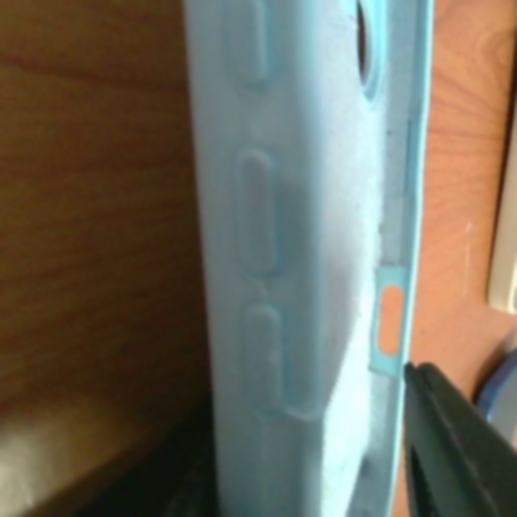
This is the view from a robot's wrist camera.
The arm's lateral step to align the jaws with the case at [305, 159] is 0.003 meters left.
